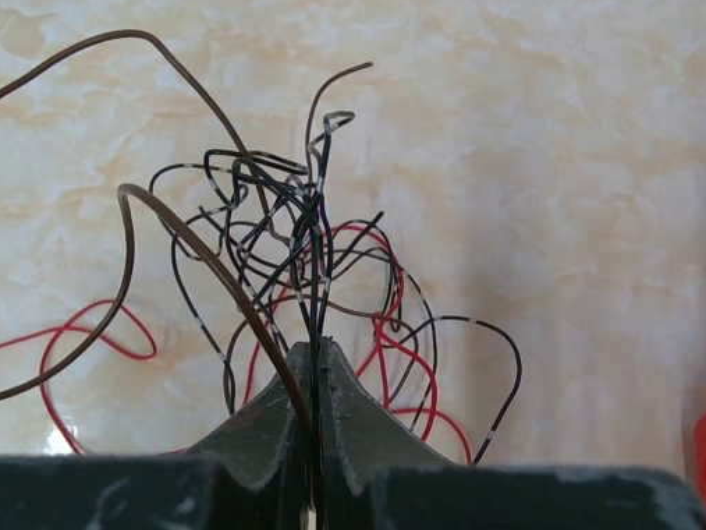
The scene depth at the spot at pixel 121,350 is twenty-five centimetres.
Depth comparison of the spot at pixel 396,388 and the spot at pixel 148,27: the farther is the spot at pixel 148,27.
The actual distance between the spot at pixel 396,388 and the spot at pixel 121,350 is close to thirteen centimetres.
distance from the spot at pixel 148,27 to the spot at pixel 340,165 is roughly thirteen centimetres
The photo places the spot at pixel 340,165 at a depth of twenty-seven centimetres.
The distance between the lens and the spot at pixel 209,89 is twenty-eight centimetres.
The straight-line distance between the spot at pixel 617,78 and the spot at pixel 209,89 is twenty-one centimetres.
